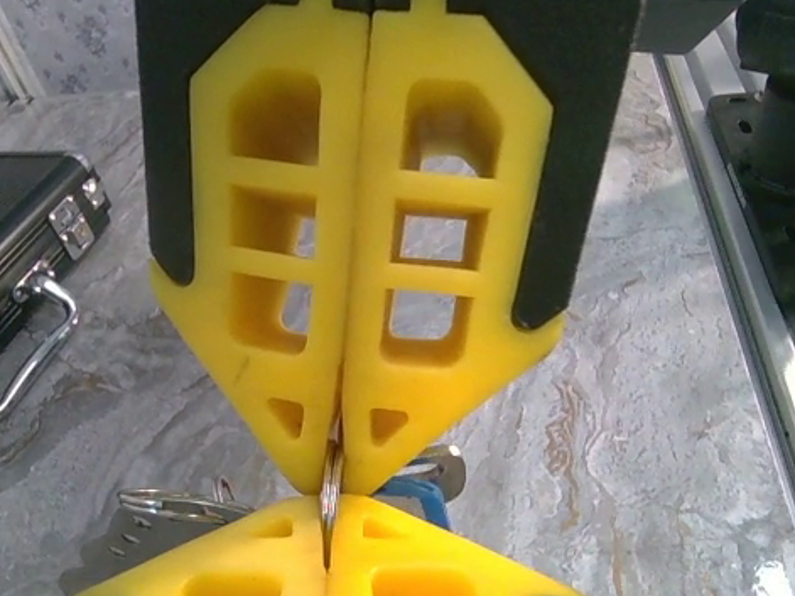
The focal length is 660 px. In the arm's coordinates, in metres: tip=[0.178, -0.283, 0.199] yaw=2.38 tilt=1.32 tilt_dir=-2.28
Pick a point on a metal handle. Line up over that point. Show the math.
Metal handle: pixel (24, 375)
Going straight down, the gripper lands at: (323, 537)
Offset right in the image ≈ -0.221 m
Offset up in the image ≈ 0.220 m
Image right, in the arm's axes = (cos(yaw), sin(yaw)) = (cos(2.38), sin(2.38)) = (-0.724, 0.690)
Image up, in the arm's axes = (-sin(yaw), cos(yaw)) = (-0.690, -0.724)
Move = offset right · image right + offset up · image up = -0.221 · (-0.724, 0.690) + 0.220 · (-0.690, -0.724) = (0.008, -0.312) m
Goal = tip + move = (0.178, -0.283) + (0.008, -0.312) = (0.186, -0.595) m
Length of the move = √(0.008² + (-0.312)²) = 0.312 m
Already lined up (within 0.02 m)? 0.312 ≥ 0.02, so no
